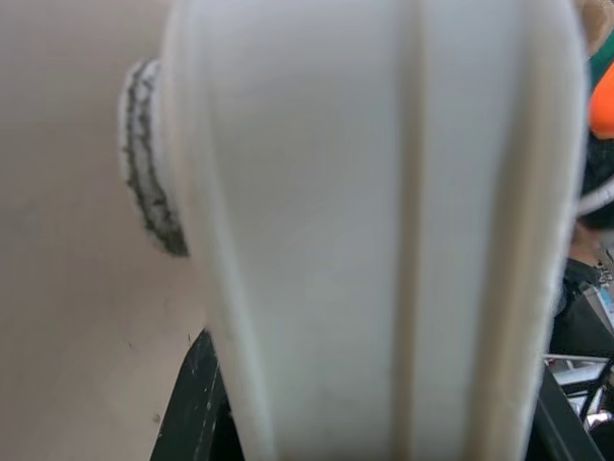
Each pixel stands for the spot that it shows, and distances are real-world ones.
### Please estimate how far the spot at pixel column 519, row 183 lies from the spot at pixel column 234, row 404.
~4.9 cm

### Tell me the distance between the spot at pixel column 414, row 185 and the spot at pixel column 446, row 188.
~0.4 cm

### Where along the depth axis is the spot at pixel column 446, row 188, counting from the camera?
~5.0 cm

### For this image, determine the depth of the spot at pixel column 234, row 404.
~5.6 cm

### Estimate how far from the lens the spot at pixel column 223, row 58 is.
~4.8 cm

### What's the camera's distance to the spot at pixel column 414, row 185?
~5.0 cm

